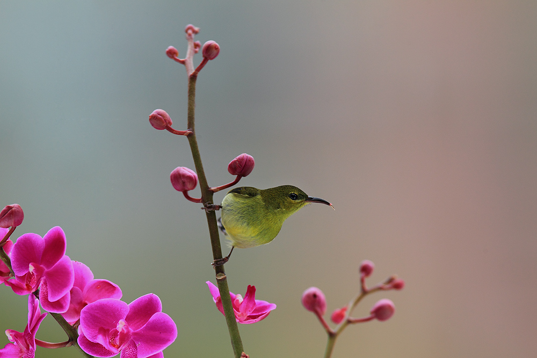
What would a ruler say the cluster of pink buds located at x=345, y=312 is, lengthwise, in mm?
57 millimeters
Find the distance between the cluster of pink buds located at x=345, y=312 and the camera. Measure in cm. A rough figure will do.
33 centimeters
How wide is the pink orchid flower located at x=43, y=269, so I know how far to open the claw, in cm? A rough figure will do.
4 centimeters
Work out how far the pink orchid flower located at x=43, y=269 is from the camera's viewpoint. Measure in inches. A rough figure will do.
14 inches
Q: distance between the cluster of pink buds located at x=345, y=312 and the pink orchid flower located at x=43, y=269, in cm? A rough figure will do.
19 centimeters
